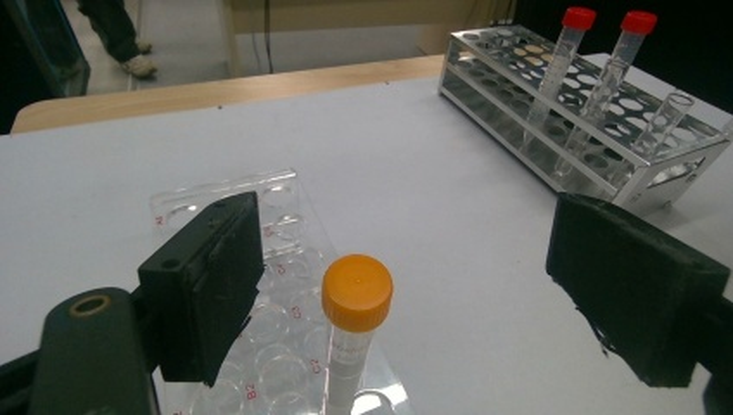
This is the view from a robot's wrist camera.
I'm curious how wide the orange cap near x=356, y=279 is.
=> About 2.0 cm.
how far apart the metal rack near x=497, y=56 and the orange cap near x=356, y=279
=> About 34.0 cm.
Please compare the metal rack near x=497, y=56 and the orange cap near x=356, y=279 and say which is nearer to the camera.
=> The orange cap.
